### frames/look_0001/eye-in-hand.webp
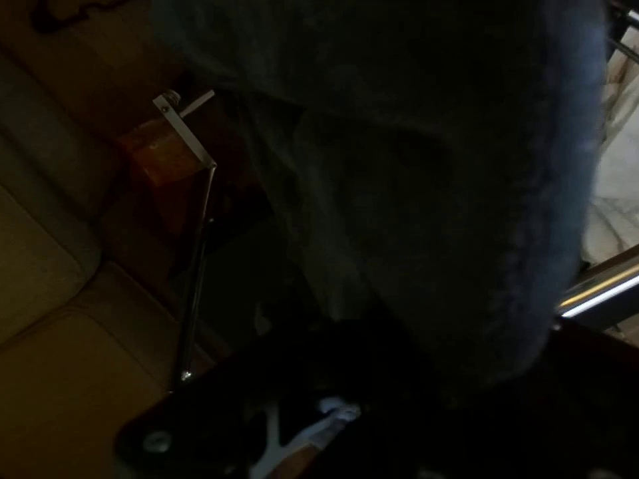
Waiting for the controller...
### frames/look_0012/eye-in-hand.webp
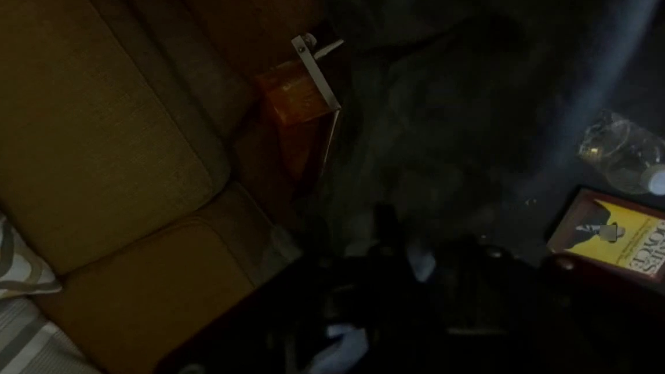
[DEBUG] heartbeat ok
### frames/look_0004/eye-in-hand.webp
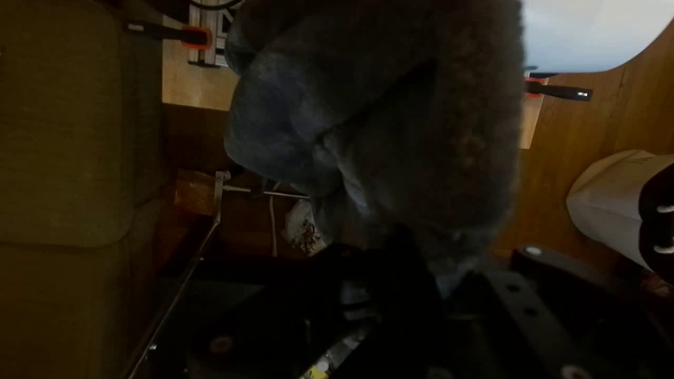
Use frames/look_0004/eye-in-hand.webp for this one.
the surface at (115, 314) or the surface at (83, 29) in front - the surface at (83, 29)
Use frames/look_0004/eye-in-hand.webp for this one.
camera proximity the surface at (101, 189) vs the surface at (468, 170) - the surface at (468, 170)
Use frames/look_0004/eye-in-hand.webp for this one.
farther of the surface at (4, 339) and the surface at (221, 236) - the surface at (221, 236)
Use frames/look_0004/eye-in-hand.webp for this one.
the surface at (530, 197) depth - 149.4 cm
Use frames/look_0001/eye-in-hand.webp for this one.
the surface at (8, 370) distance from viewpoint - 85.3 cm
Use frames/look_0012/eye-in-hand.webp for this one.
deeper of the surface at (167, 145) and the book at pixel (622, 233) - the surface at (167, 145)
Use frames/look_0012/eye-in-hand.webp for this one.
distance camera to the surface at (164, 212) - 73.9 cm
